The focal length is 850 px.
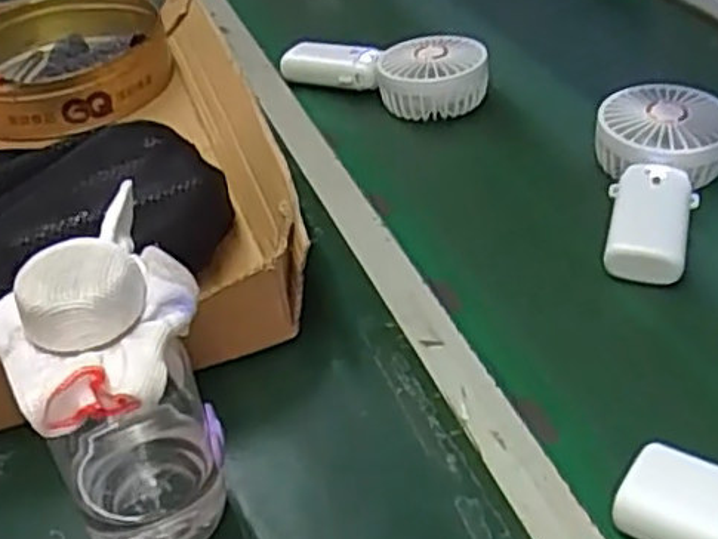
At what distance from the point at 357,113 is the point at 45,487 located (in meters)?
0.440

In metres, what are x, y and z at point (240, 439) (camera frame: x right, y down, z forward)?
(-0.059, 0.085, 0.425)

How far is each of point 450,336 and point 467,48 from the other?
0.983ft

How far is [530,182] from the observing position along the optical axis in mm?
631

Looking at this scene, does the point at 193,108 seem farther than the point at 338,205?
Yes

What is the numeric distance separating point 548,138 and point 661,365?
9.15 inches

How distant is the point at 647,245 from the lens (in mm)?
517

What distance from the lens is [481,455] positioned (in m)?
0.416

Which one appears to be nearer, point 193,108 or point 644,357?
point 644,357

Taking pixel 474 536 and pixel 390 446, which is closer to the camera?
pixel 474 536

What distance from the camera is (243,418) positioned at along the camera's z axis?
438 mm

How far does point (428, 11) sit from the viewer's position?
2.988 feet

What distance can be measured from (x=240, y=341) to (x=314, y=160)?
8.38 inches

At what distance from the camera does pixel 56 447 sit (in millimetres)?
364

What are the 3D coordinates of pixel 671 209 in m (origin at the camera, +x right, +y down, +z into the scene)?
(0.194, -0.037, 0.543)

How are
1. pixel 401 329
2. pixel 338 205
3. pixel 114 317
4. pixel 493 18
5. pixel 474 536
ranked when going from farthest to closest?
pixel 493 18, pixel 338 205, pixel 401 329, pixel 474 536, pixel 114 317

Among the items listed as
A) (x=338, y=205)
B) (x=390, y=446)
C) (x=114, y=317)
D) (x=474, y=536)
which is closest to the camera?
(x=114, y=317)

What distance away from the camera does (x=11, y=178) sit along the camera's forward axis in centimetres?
51.4

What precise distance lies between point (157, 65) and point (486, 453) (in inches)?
17.88

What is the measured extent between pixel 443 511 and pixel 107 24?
0.596 m

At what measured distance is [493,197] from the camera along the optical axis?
636 millimetres

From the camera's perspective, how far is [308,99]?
76.2 cm

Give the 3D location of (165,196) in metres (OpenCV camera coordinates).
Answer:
(-0.117, -0.044, 0.512)
